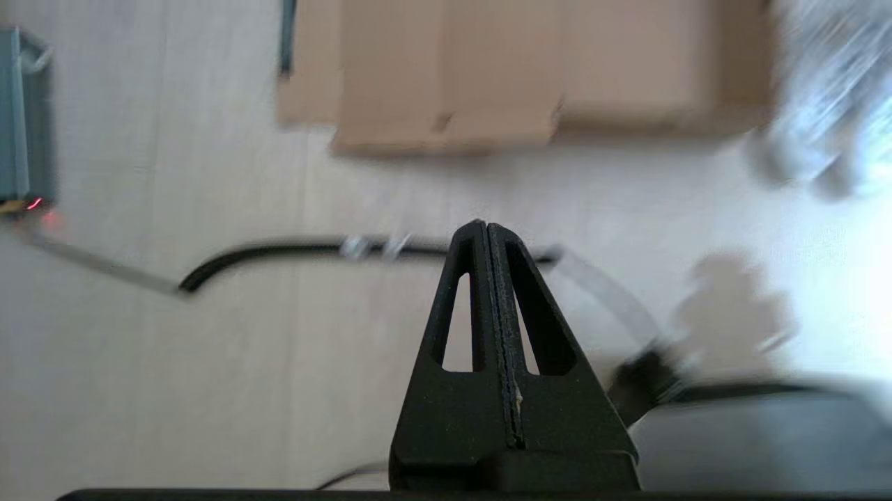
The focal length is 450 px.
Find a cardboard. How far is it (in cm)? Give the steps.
Location: (435, 75)
Endpoints: (282, 76), (771, 76)
Span in the image = 771 - 282 = 489 px
Real span ≈ 68.8 cm
Depth = focal length * real span / span in the image = 450 * 68.8 / 489 = 63.3 cm
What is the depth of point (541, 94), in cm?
56.2
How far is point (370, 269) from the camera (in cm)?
64.5
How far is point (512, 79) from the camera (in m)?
0.578
